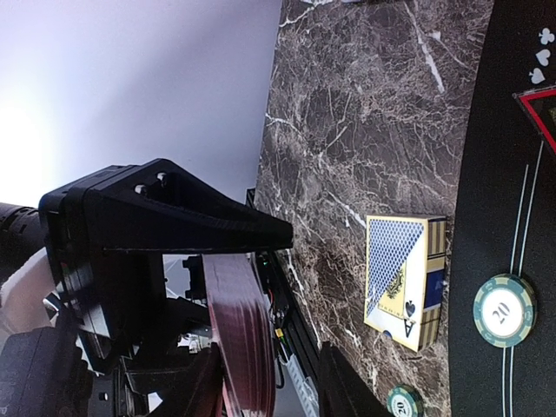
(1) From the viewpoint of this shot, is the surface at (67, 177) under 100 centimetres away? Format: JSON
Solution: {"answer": true}
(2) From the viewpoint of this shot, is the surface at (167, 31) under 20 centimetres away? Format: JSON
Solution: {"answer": false}
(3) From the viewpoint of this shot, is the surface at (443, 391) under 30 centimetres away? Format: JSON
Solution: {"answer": true}
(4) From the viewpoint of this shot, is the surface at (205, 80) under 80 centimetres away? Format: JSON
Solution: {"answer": true}
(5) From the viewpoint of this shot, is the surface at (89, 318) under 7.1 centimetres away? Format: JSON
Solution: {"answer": false}
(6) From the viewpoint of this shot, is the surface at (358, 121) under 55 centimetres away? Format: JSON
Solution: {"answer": true}
